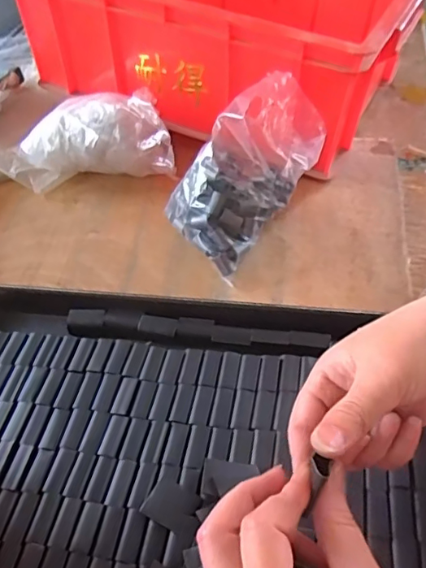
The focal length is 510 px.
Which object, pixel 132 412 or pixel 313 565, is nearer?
pixel 313 565

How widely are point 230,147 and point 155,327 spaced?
171 millimetres

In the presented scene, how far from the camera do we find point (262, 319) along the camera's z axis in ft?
1.36

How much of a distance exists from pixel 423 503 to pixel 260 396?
0.12 metres

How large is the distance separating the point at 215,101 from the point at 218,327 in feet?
0.84

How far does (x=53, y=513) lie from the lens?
322 millimetres

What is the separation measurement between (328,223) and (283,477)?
312 mm

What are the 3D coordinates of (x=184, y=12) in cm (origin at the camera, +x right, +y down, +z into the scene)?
(-2.6, -24.7, 48.5)

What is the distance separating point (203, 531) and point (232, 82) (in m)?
0.42

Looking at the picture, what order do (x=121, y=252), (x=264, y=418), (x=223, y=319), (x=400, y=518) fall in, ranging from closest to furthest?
(x=400, y=518)
(x=264, y=418)
(x=223, y=319)
(x=121, y=252)

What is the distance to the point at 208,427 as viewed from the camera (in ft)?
1.17

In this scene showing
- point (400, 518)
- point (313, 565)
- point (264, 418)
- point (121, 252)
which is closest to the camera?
point (313, 565)

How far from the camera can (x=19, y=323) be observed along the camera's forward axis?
17.03 inches

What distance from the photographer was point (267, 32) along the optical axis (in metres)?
0.46

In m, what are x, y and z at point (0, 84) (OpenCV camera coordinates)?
(-0.248, -0.231, 0.612)

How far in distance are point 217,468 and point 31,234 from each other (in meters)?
0.33

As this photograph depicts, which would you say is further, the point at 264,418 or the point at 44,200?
the point at 44,200

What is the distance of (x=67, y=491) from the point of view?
1.086 feet

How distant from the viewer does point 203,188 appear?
1.489 feet

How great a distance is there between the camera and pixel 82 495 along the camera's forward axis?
329 millimetres

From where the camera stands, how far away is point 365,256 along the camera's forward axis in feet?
1.56

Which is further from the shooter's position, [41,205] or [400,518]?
[41,205]

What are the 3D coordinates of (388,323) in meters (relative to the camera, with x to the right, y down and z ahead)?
(0.096, 0.022, 0.279)
